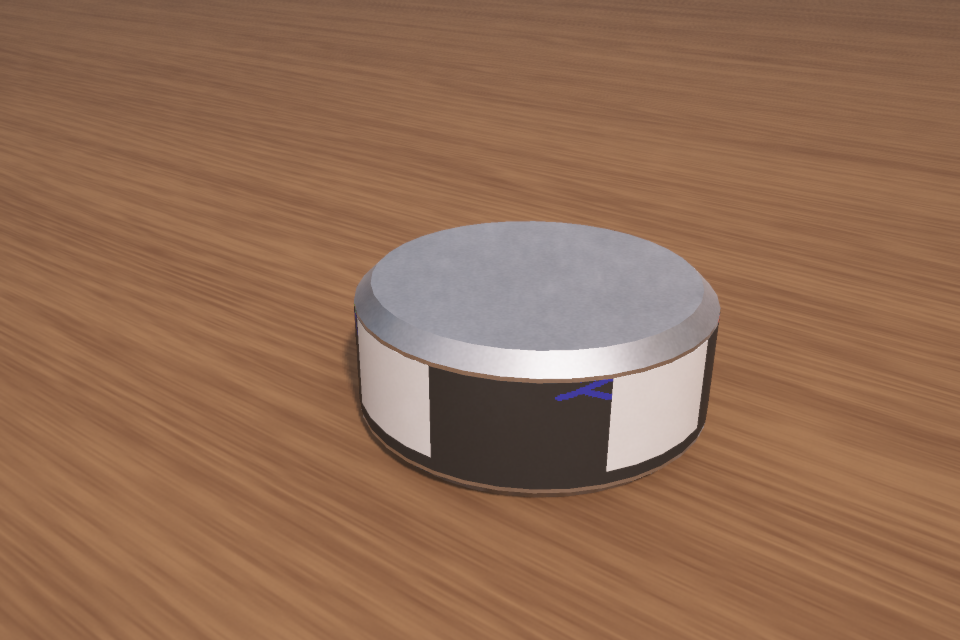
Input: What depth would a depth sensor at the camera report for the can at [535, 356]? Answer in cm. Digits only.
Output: 17.6
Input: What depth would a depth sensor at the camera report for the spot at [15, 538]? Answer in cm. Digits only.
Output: 17.8
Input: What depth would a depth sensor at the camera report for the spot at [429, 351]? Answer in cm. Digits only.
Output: 18.1
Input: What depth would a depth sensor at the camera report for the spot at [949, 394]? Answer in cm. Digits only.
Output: 23.1
